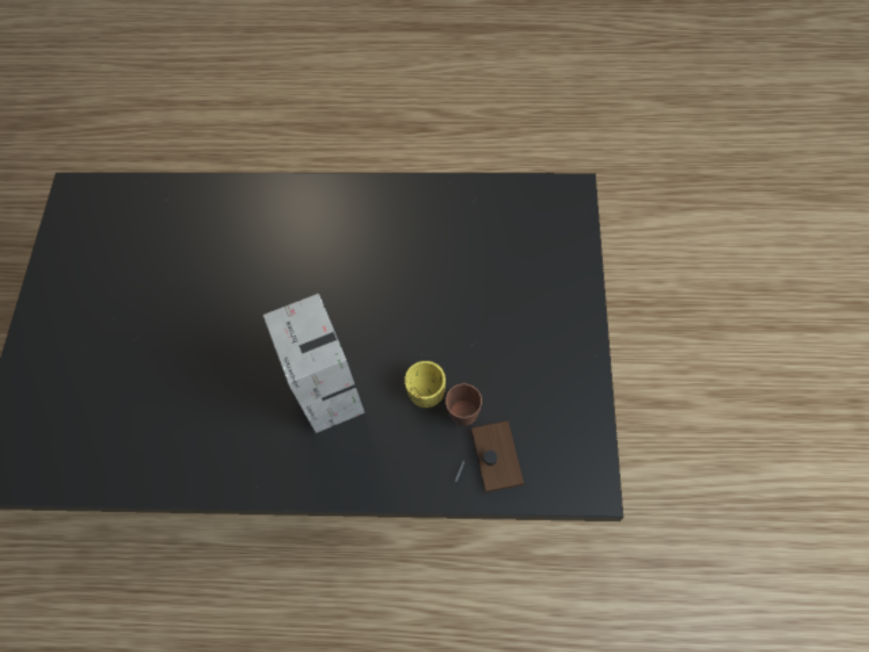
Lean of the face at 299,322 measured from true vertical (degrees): 90
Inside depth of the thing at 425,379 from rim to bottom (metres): 0.039
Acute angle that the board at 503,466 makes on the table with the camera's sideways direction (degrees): 79
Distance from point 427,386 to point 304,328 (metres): 0.237
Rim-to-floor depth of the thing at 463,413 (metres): 0.048
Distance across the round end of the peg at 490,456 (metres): 0.018
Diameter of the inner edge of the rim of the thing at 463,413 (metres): 0.046
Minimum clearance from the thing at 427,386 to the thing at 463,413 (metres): 0.013
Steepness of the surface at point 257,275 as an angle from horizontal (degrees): 0
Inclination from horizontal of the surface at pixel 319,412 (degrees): 90
